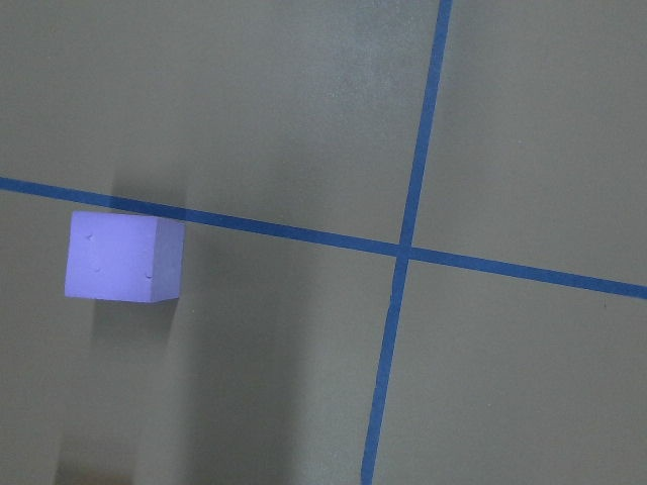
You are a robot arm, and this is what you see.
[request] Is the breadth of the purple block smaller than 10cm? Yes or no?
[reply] yes
